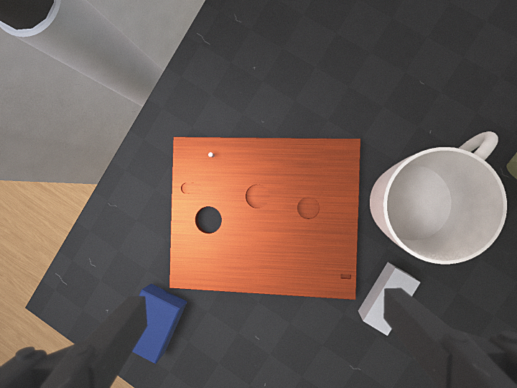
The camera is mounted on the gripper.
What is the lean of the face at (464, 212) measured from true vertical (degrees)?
5

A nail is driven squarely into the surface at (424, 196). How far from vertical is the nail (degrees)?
0

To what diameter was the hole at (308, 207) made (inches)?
1

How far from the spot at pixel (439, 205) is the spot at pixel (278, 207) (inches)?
6

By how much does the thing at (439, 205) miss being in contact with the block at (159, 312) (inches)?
9

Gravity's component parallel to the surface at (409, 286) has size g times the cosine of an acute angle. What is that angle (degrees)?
90

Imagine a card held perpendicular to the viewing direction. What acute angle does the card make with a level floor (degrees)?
7

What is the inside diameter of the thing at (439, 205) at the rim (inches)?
3

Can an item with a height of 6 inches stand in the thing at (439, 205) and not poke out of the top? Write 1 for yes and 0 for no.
0

